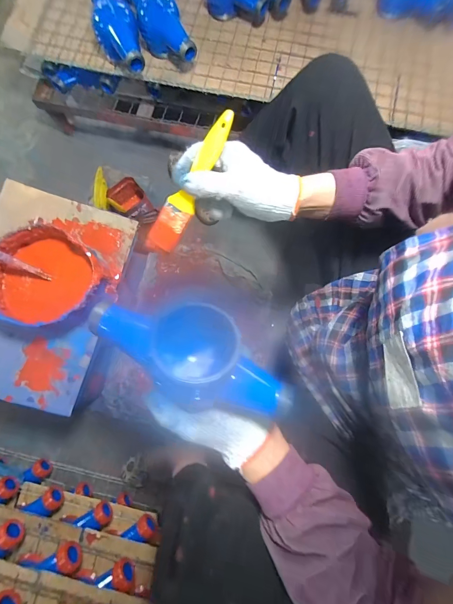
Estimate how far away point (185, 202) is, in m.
0.330
